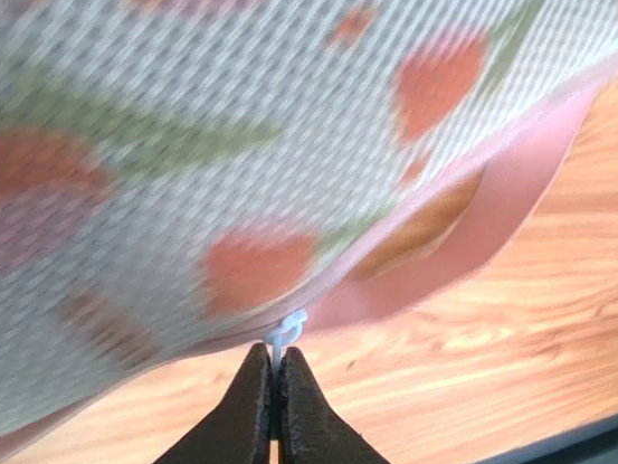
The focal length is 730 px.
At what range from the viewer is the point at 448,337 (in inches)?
10.13

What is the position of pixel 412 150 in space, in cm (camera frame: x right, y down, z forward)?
(2.1, -1.7, 15.2)

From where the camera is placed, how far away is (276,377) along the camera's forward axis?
0.413 ft

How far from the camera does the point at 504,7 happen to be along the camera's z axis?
0.149 meters

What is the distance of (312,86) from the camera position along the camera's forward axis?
135 mm

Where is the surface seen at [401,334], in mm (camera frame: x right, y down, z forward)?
(31, 34, 242)

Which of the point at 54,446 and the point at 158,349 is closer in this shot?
the point at 158,349

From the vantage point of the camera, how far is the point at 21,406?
158mm

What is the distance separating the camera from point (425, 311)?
243 millimetres

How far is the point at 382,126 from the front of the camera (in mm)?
146

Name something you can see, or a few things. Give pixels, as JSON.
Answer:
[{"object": "laundry bag", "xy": [57, 112]}]

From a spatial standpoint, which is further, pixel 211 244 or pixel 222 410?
pixel 211 244

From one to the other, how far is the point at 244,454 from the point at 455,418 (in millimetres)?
216

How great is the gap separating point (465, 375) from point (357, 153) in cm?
15.7

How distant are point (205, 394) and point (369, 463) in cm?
12.5

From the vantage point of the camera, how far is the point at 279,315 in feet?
0.502

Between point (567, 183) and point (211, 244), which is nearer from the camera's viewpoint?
point (211, 244)

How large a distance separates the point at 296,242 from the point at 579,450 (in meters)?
0.290
